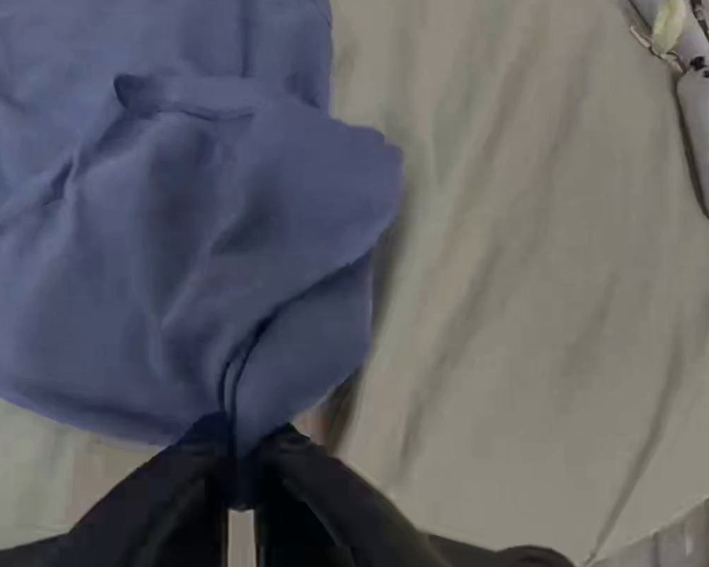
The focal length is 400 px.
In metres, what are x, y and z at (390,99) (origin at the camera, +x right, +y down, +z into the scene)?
(0.020, -0.082, 0.171)

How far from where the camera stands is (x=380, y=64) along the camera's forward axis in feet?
0.580

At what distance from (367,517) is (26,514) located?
14.5cm

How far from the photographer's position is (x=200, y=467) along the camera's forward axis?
75 mm

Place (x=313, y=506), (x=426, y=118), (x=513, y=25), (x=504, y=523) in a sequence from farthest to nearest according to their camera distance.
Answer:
1. (x=513, y=25)
2. (x=426, y=118)
3. (x=504, y=523)
4. (x=313, y=506)

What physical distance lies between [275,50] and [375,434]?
17.2cm

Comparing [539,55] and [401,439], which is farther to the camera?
[539,55]

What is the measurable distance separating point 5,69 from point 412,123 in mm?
237

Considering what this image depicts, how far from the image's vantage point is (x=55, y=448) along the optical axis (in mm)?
116

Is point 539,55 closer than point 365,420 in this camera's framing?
No

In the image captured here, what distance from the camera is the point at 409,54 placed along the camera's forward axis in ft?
0.590

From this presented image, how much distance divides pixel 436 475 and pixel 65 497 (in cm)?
14.0

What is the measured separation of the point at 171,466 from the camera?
0.074 meters

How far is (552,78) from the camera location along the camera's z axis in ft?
0.603

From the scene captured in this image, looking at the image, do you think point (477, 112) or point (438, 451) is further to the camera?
point (477, 112)

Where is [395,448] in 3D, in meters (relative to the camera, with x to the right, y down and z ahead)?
(0.017, 0.057, 0.134)

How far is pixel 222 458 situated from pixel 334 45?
188 millimetres

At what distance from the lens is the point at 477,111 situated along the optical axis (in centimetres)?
17.2

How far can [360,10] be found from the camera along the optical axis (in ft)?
0.617

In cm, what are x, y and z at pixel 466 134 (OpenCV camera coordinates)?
(5.2, -6.3, 16.8)

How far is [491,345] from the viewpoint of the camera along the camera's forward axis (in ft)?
0.476

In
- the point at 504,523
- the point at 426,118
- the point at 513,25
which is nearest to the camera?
the point at 504,523

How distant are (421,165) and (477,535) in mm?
144
